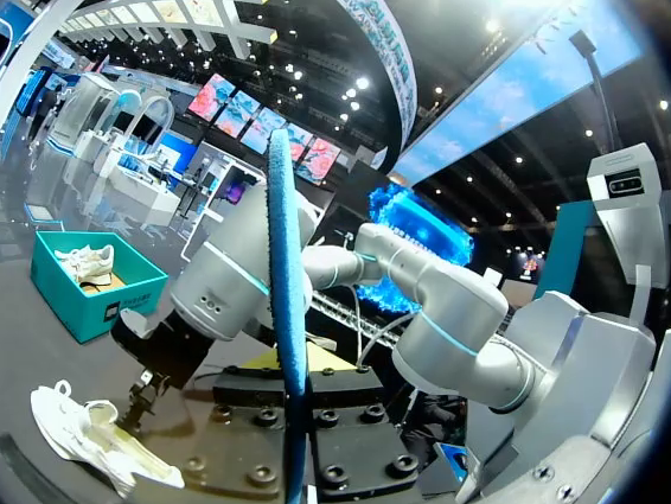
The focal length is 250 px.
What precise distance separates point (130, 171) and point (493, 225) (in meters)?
10.000

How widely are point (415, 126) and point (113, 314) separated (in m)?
6.070

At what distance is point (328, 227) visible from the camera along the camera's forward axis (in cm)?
255.3

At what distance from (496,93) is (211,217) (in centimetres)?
681.8

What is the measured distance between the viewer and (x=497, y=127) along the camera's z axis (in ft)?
10.308

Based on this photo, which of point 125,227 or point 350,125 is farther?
point 350,125

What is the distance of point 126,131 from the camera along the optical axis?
3581 mm

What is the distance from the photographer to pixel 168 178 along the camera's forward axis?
4925mm

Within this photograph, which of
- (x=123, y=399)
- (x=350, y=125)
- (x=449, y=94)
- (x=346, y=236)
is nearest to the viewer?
(x=123, y=399)

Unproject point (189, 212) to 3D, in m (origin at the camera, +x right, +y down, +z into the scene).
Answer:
(-3.843, -1.052, 5.777)

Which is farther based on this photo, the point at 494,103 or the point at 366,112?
the point at 366,112

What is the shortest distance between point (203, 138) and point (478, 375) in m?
7.892

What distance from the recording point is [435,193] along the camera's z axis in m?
7.287

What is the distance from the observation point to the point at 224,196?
6.338m

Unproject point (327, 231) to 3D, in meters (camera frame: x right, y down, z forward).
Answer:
(-0.078, -0.205, 2.551)

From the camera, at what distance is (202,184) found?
597.0 cm

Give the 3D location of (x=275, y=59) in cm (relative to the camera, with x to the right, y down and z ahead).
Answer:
(-137.7, -492.9, 490.1)

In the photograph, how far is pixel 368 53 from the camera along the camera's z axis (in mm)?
3734

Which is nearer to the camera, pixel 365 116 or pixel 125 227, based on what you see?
pixel 125 227

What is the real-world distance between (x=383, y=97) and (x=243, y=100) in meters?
4.300

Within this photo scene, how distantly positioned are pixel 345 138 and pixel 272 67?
119.16 inches

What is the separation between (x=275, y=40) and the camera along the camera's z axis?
4190 millimetres

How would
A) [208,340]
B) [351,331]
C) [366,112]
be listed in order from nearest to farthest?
1. [208,340]
2. [351,331]
3. [366,112]
